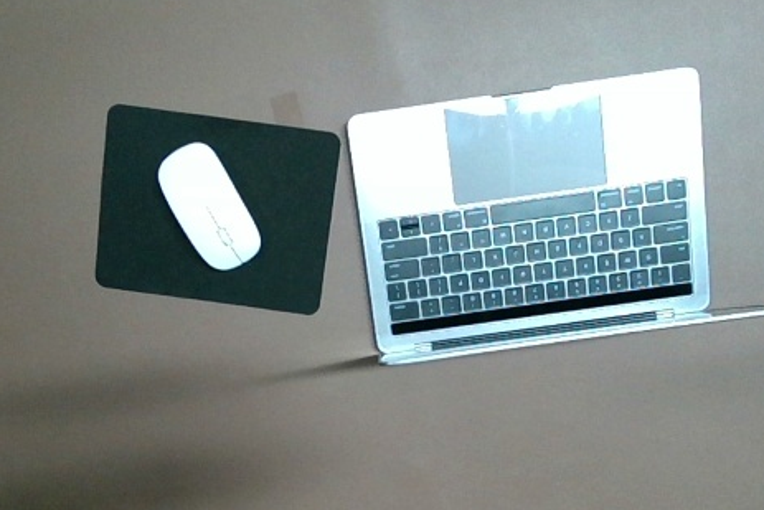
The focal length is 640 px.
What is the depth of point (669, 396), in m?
0.590
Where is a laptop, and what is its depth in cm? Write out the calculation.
Position in the image: (528, 218)
Edges: (361, 240), (703, 193)
Span in the image = √((703 - 361)² + (240 - 193)²) = 345 px
Physical span ≈ 30.1 cm
Distance from the camera = focal length × physical span / span in the image = 640 × 30.1 / 345 = 55.8 cm
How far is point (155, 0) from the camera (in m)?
0.542
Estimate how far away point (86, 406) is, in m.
0.600
